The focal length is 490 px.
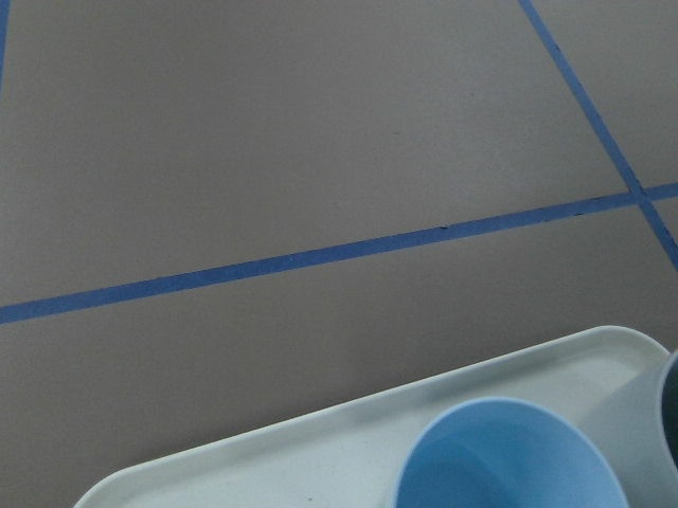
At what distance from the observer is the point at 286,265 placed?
28.1 cm

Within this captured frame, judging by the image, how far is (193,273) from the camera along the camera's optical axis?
0.903ft

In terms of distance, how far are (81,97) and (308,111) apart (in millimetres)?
151

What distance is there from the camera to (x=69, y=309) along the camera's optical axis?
10.32 inches

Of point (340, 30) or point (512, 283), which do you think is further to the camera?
point (340, 30)

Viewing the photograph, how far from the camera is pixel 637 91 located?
1.178 feet

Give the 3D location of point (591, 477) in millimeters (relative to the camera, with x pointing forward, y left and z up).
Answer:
(169, -87, -76)

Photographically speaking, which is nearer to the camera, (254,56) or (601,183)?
(601,183)

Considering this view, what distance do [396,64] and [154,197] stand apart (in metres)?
0.20

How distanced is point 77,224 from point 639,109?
382mm

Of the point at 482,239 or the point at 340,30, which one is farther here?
the point at 340,30

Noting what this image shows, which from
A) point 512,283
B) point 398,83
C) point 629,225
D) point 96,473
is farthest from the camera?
point 398,83

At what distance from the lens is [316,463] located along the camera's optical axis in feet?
0.77

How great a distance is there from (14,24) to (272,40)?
0.19m

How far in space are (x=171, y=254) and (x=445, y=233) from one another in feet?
0.53

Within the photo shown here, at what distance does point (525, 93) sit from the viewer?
352 mm

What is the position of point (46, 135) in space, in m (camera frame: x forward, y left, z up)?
(0.311, 0.186, 0.077)

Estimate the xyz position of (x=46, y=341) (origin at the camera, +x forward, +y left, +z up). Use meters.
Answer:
(0.254, 0.151, -0.044)

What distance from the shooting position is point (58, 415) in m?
0.24

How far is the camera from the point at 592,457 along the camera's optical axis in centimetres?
16.6

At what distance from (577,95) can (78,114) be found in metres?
0.34

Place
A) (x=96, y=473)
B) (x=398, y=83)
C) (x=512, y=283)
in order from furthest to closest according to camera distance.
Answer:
(x=398, y=83), (x=512, y=283), (x=96, y=473)

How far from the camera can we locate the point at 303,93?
34.0cm
